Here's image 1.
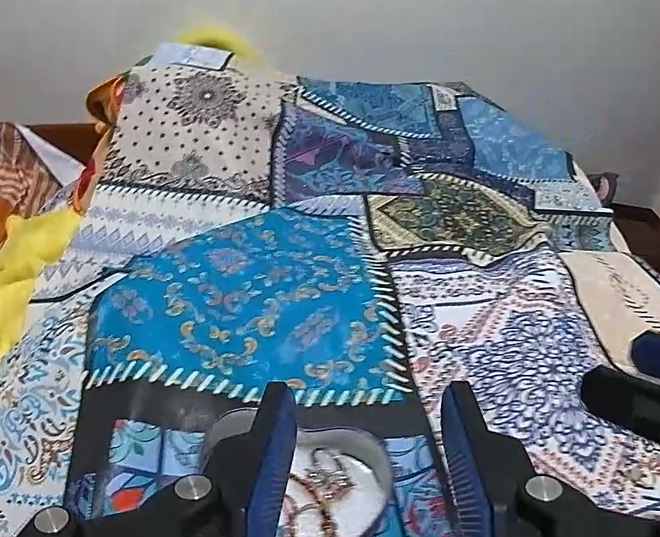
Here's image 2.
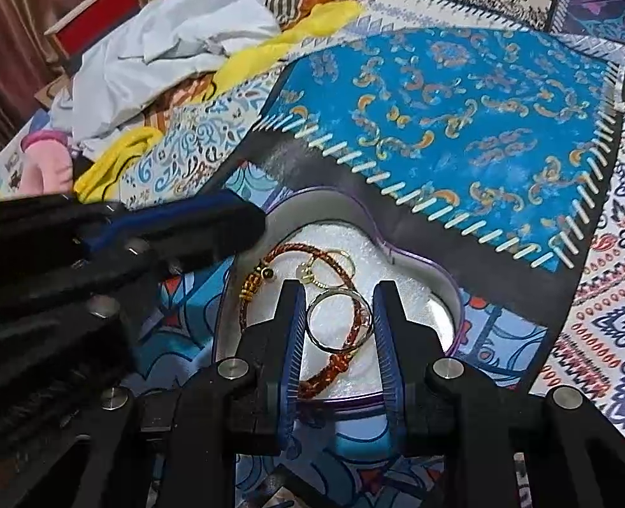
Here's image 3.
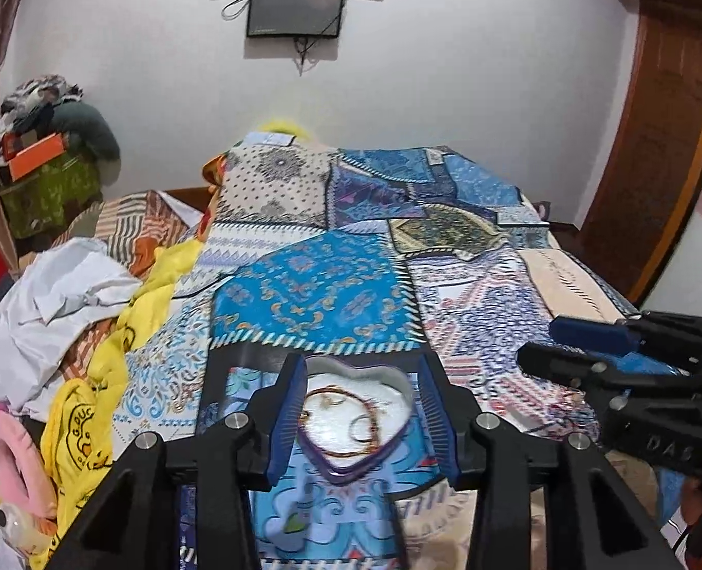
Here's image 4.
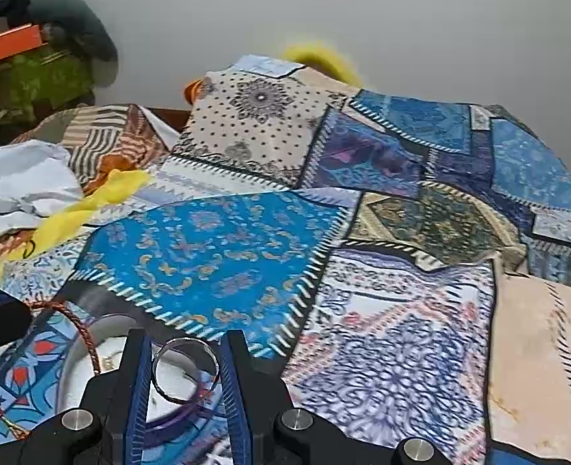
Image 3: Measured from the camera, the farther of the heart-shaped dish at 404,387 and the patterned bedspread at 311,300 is the patterned bedspread.
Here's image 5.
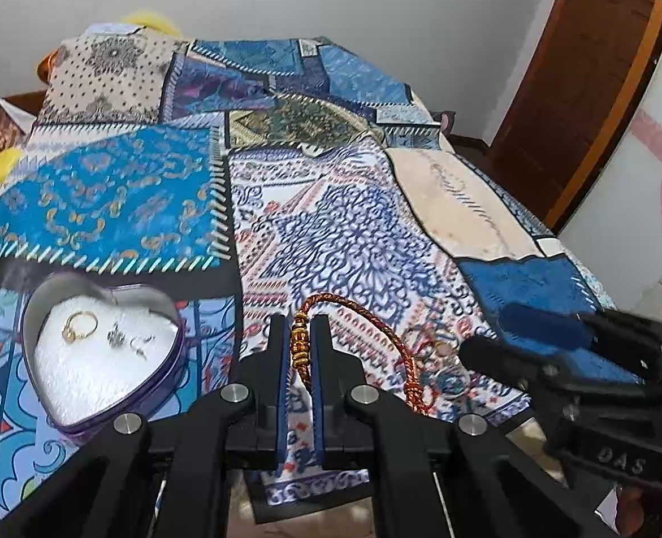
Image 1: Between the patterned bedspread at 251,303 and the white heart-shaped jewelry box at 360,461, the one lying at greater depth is the patterned bedspread.
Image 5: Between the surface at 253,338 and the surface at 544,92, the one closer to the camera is the surface at 253,338.
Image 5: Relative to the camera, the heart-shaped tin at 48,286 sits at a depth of 16.0 centimetres.
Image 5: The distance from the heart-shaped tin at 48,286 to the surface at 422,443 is 21.3 centimetres.
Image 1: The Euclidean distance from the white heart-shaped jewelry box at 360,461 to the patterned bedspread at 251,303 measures 15.3 centimetres.
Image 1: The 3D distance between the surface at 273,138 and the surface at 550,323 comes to 46.1 centimetres.
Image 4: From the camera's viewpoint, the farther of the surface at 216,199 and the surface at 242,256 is the surface at 216,199.
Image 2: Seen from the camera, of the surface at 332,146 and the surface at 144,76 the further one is the surface at 144,76.
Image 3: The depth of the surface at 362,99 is 129.8 centimetres.
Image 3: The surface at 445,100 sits 133.6 centimetres from the camera.
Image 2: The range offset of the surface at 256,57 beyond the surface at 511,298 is 21.6 centimetres.
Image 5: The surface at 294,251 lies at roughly 24.0 centimetres from the camera.
